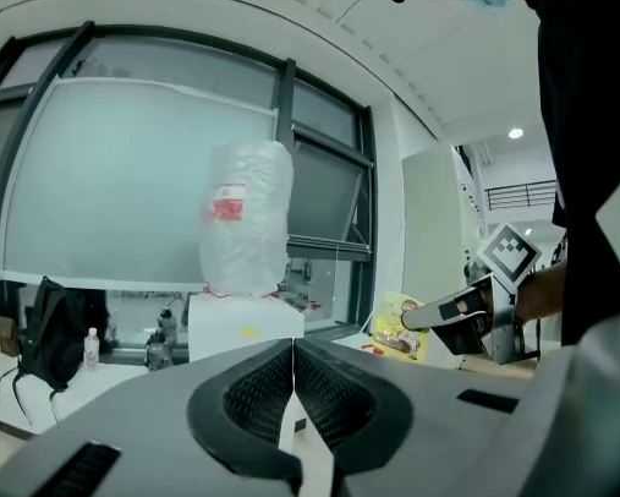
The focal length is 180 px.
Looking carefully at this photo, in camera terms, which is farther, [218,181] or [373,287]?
[373,287]

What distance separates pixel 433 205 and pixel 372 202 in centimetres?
57.8

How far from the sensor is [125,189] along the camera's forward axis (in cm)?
69.6

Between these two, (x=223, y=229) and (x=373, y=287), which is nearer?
(x=223, y=229)

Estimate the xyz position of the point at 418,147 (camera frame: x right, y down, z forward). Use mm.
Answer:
(1270, -1155, 1843)

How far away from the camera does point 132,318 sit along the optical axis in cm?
77.5

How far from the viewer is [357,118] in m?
1.90

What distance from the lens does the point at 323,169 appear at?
1.48 meters

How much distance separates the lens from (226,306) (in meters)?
0.46

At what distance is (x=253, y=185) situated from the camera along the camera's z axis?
46.7 cm

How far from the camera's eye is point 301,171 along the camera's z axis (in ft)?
4.38

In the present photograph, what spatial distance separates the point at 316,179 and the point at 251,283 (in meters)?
1.19

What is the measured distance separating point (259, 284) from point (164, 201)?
846mm

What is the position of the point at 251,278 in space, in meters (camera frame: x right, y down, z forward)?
(-0.148, 0.077, 0.448)

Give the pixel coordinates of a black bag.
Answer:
[51, 331]

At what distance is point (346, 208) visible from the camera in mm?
1694

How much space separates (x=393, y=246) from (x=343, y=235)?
44.7cm

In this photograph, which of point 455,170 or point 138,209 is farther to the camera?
point 455,170
